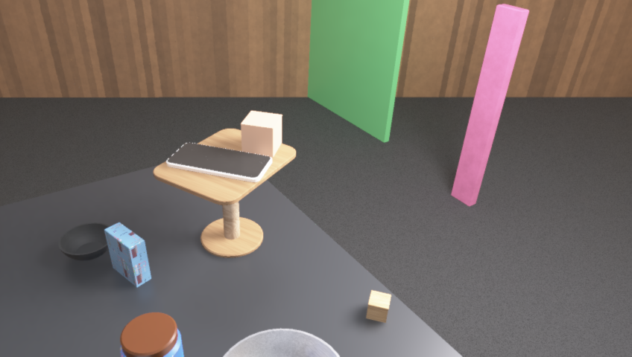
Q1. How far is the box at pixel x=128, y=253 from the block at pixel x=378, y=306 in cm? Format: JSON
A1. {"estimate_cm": 38.7}

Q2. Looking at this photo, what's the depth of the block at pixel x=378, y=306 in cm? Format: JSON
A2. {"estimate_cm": 71.3}

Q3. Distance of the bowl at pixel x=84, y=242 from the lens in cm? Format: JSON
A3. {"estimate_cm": 84.0}

